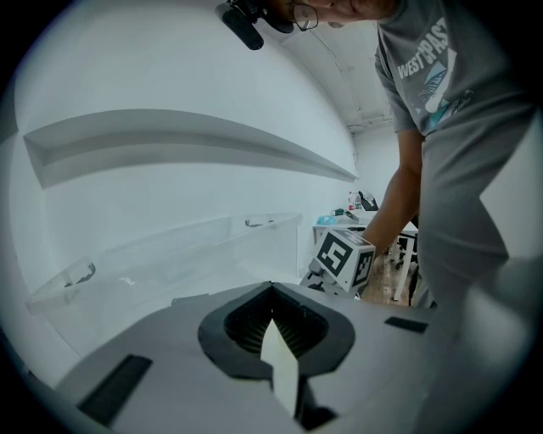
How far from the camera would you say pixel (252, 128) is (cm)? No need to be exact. The depth is 55 centimeters.
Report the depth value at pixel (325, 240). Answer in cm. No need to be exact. It's about 19 centimeters away.
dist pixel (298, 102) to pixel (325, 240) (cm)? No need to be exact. Looks like 129 centimeters.
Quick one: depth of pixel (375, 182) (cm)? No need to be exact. That's 315 centimeters.
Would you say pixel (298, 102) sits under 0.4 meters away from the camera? Nope
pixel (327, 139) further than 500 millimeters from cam Yep
